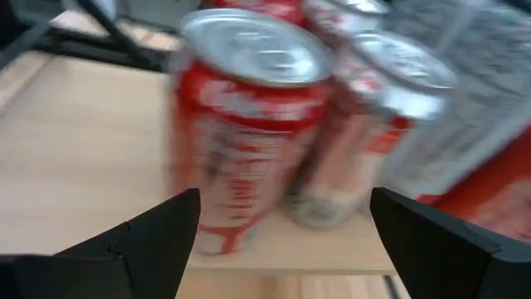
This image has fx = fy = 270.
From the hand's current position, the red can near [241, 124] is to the left.
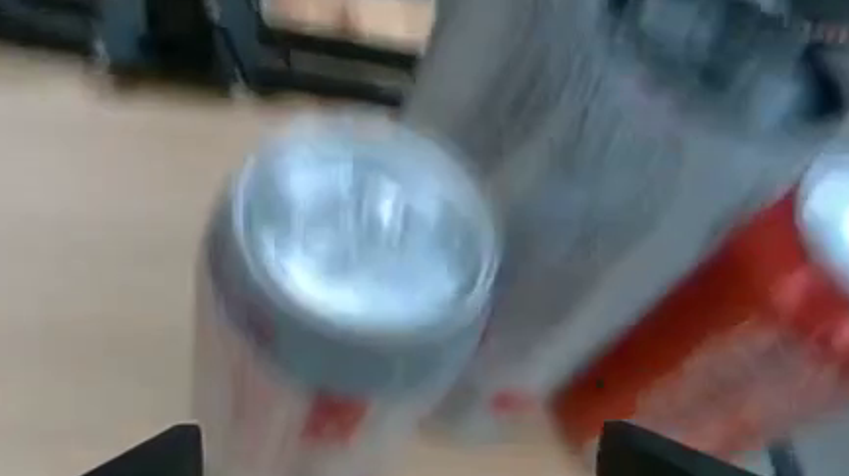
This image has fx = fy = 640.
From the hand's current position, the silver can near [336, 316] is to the left.
